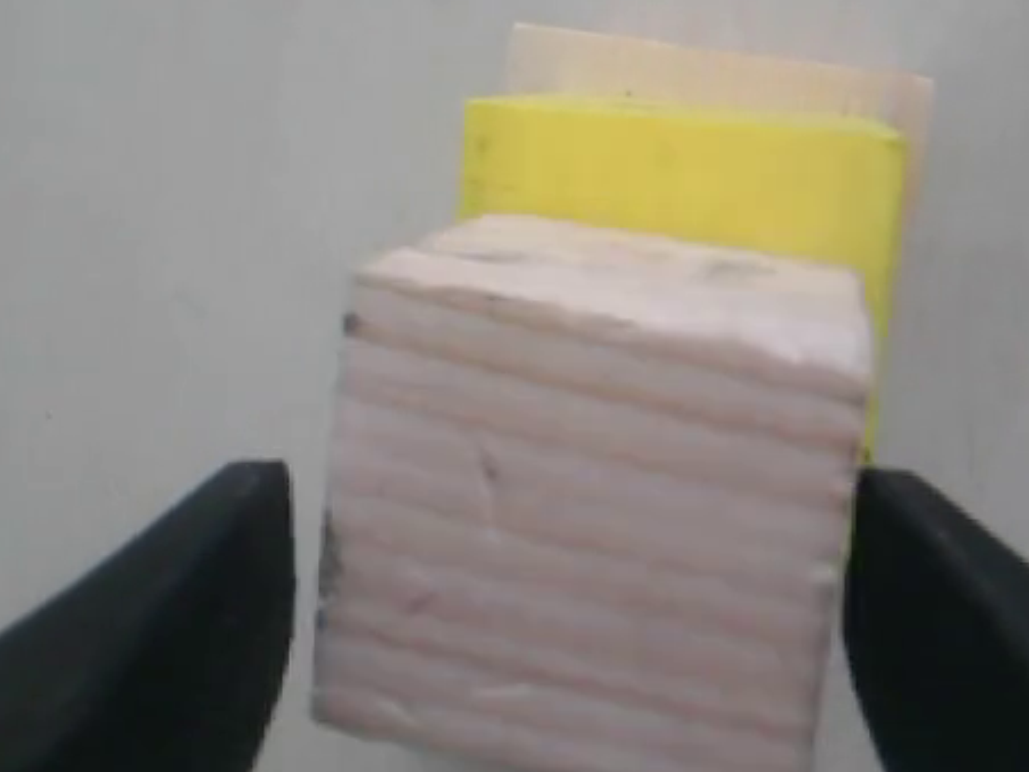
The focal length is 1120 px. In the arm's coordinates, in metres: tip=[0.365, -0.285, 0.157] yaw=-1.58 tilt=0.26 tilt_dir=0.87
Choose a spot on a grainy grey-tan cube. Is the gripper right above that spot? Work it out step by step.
Grainy grey-tan cube: pixel (588, 531)
Where the gripper would land: (585, 548)
Error right in the picture ≈ 0.003 m
Error up in the picture ≈ 0.011 m
Picture right, in the arm's axes = (cos(yaw), sin(yaw)) = (cos(-1.58), sin(-1.58)) = (-0.009, -1.000)
Picture up, in the arm's axes = (-sin(yaw), cos(yaw)) = (1.000, -0.009)
Move = error right · picture right + error up · picture up = 0.003 · (-0.009, -1.000) + 0.011 · (1.000, -0.009) = (0.011, -0.003) m
New position = tip + move = (0.365, -0.285) + (0.011, -0.003) = (0.376, -0.288) m
Length of the move = √(0.011² + (-0.003)²) = 0.011 m
Lined up (within 0.02 m)? 0.011 < 0.02, so yes
